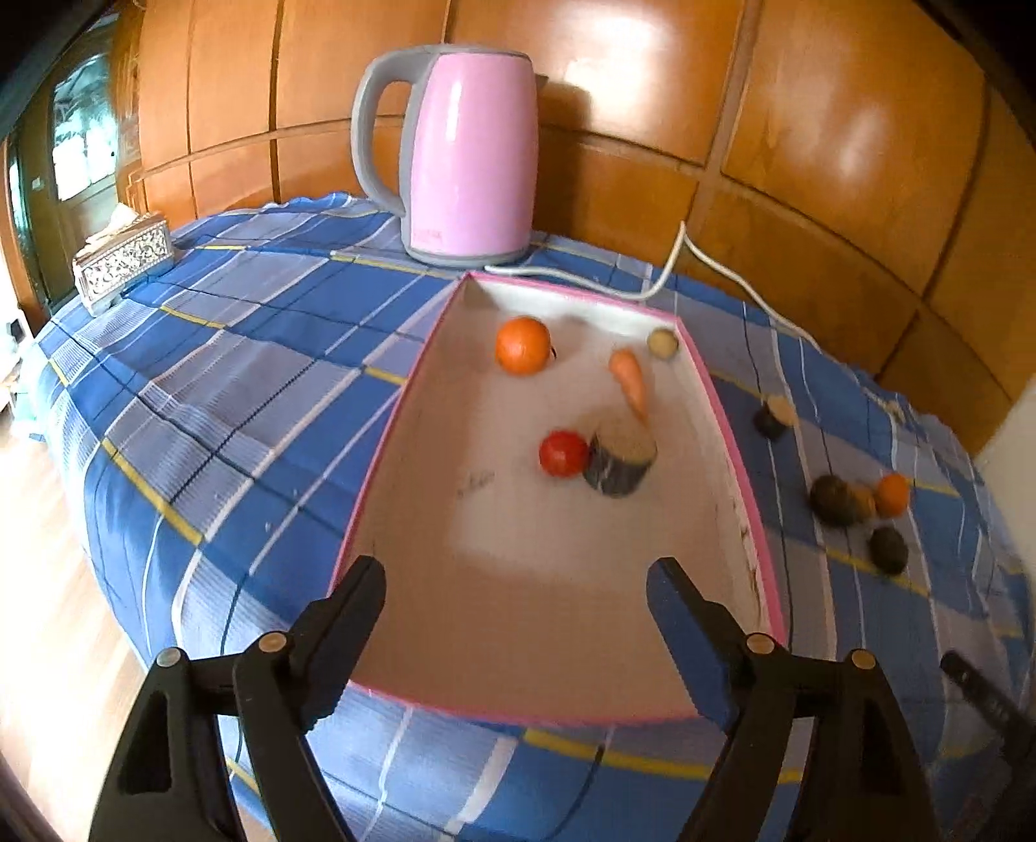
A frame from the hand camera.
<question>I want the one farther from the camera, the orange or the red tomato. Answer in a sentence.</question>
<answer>Comparing how far the orange and the red tomato are from the camera, the farther is the orange.</answer>
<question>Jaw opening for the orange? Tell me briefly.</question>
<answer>The orange is roughly 3.6 cm across.</answer>
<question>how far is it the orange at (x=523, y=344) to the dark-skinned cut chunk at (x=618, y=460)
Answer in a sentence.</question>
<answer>The segment joining the orange and the dark-skinned cut chunk has a length of 9.5 cm.</answer>
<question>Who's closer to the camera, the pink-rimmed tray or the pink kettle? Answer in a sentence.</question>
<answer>From the camera's viewpoint, the closer of the pink-rimmed tray and the pink kettle is the pink-rimmed tray.</answer>
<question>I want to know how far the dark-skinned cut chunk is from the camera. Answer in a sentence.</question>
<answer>Measured from the camera, the dark-skinned cut chunk is 18.9 cm away.</answer>
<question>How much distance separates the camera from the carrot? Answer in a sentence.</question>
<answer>In camera coordinates, the carrot has a depth of 26.2 cm.</answer>
